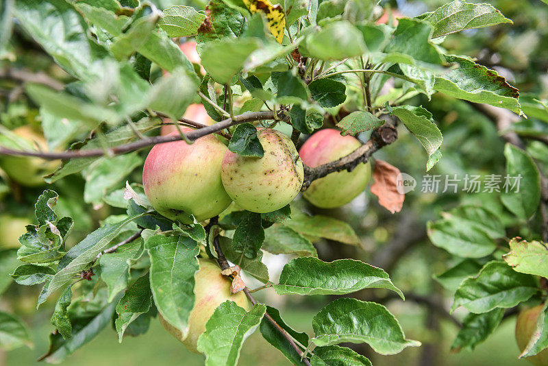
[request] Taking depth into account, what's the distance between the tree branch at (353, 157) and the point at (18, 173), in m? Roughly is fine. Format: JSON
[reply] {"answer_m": 0.43}
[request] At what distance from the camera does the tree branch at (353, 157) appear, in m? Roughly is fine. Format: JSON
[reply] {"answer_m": 0.45}
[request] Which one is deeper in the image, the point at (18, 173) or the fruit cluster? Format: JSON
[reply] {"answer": "point at (18, 173)"}
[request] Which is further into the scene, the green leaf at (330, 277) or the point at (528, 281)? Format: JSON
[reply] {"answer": "point at (528, 281)"}
